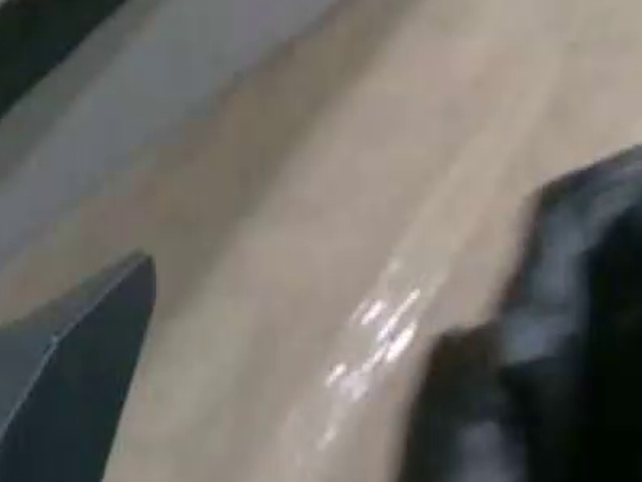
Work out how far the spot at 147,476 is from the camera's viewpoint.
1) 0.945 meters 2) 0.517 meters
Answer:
2)
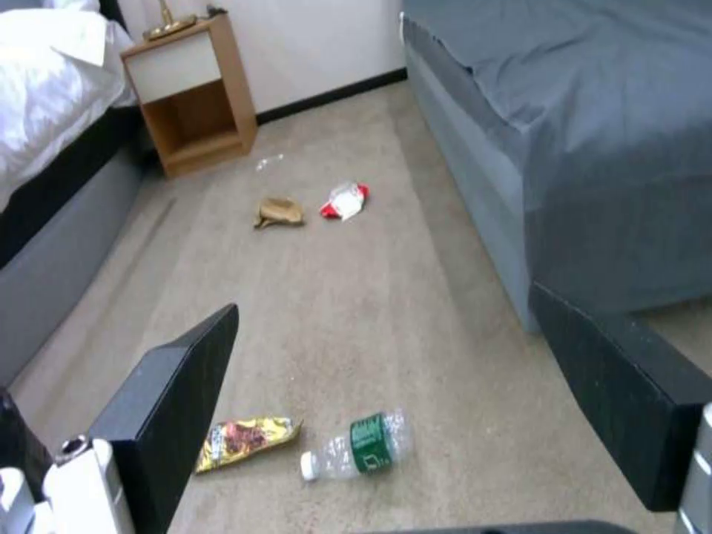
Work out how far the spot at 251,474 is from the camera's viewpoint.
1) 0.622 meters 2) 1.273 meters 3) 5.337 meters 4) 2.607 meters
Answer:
1)
